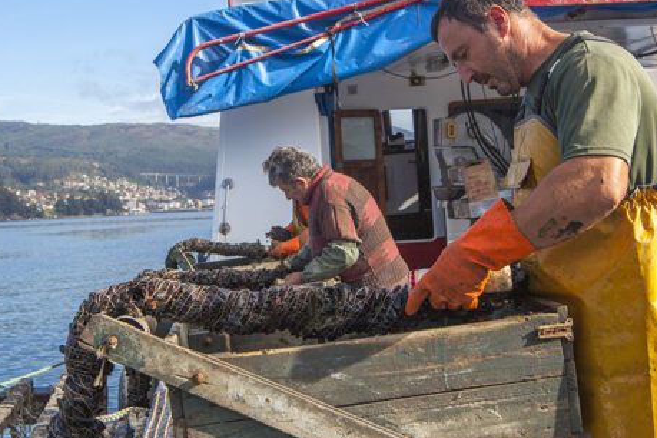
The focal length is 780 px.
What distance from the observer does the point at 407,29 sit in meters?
7.82

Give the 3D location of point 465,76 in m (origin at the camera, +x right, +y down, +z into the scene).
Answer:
(0.44, -0.46, 2.48)

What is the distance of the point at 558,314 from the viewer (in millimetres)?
2275

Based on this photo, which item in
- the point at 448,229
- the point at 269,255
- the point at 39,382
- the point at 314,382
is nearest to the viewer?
the point at 314,382

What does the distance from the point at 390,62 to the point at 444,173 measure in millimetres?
2506

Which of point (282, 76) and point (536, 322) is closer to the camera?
point (536, 322)

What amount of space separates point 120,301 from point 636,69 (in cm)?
168

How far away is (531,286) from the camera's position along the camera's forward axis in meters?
2.60

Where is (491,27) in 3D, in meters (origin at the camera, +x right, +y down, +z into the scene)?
(0.49, -0.57, 2.31)

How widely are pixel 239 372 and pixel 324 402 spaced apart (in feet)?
0.84

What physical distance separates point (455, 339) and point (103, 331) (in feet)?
3.17

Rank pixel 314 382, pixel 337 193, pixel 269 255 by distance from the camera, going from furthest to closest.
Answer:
pixel 269 255 > pixel 337 193 > pixel 314 382

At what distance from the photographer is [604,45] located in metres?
2.25

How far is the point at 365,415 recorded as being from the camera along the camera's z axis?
2194 mm

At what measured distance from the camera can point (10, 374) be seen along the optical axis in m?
20.5

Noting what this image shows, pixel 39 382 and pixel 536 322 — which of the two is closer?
pixel 536 322

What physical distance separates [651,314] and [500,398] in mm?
492

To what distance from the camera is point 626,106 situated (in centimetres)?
214

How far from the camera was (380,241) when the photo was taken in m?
5.00

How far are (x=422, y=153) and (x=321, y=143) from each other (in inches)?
135

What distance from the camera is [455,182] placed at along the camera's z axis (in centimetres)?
963

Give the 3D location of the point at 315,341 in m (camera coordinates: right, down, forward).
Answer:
(-0.04, 0.42, 2.73)

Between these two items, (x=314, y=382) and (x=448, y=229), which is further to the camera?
(x=448, y=229)
